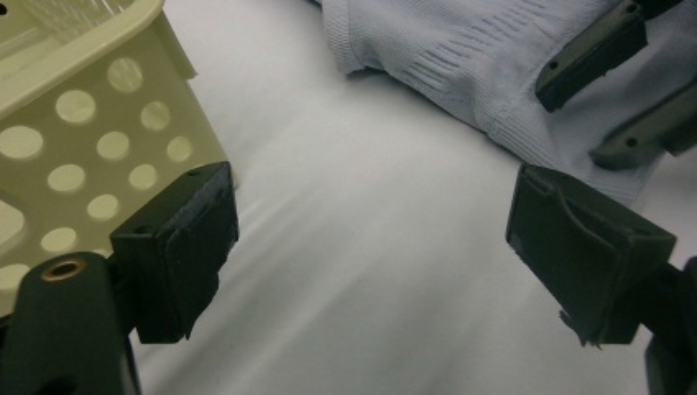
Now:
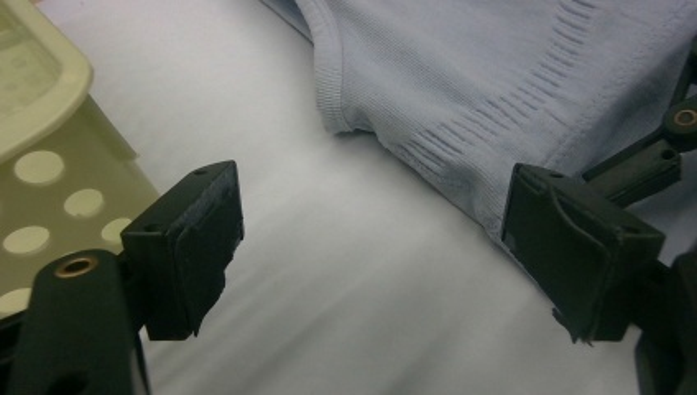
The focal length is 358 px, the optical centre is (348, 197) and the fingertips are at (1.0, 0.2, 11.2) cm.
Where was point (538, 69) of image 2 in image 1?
out of view
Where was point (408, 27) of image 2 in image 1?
out of view
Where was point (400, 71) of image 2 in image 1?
[399, 4]
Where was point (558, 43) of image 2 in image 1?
out of view
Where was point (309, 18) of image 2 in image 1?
out of view
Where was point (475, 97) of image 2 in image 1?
[470, 17]
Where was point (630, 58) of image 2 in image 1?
out of view
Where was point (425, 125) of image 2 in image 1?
[425, 46]
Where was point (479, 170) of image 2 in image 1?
[475, 79]
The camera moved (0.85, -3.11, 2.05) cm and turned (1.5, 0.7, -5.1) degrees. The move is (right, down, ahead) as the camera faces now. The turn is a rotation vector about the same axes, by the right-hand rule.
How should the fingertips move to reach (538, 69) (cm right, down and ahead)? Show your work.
Match in image 1: out of view, so can't triangulate
Depth by eye: about 14.7 cm
Right of the camera = (x - centre x) * depth / focal length = (538 - 348) * 14.7 / 358 = 7.8 cm
Down from the camera = (y - centre y) * depth / focal length = (69 - 197) * 14.7 / 358 = -5.3 cm
From the fingertips = (right, down, depth) - fingertips = (7.8, -5.3, 14.7) - (1.0, 0.2, 11.2) = (6.8, -5.5, 3.5) cm
Would closing now pinch that exact spot? no
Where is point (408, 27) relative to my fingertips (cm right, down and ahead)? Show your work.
Match in image 1: out of view, so can't triangulate
Depth by eye: about 16.2 cm
Right of the camera = (x - centre x) * depth / focal length = (408 - 348) * 16.2 / 358 = 2.7 cm
Down from the camera = (y - centre y) * depth / focal length = (27 - 197) * 16.2 / 358 = -7.7 cm
From the fingertips = (right, down, depth) - fingertips = (2.7, -7.7, 16.2) - (1.0, 0.2, 11.2) = (1.7, -7.9, 5.0) cm
Would closing now pinch that exact spot? no
